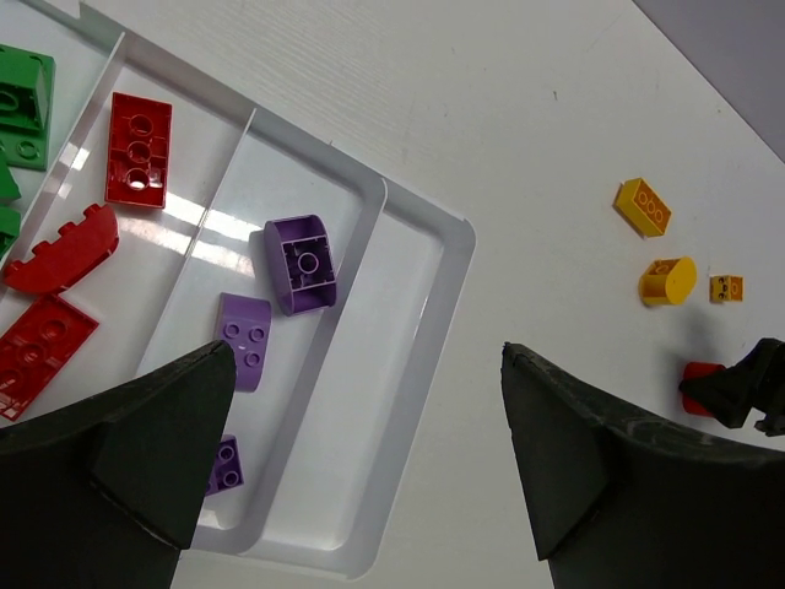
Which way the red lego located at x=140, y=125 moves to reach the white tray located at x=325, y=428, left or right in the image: right.
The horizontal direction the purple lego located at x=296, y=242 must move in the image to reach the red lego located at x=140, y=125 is left.
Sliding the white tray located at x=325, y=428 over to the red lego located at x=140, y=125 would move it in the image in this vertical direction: up.
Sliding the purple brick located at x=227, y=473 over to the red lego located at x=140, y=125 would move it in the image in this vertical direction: up.
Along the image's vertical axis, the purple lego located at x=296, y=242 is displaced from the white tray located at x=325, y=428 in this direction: up.
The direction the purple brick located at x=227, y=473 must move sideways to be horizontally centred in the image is right.
